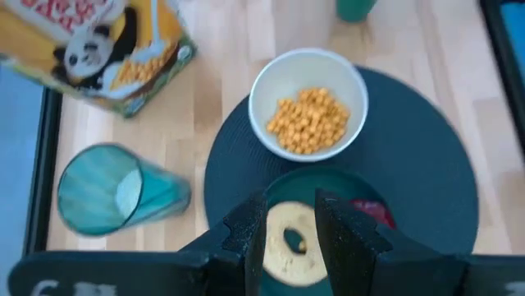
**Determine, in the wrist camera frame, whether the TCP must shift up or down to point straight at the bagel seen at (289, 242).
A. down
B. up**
A

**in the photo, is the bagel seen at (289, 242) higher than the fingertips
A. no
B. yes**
A

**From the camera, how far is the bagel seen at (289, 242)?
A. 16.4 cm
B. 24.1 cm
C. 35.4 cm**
C

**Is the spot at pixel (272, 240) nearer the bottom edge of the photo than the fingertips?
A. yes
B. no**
A

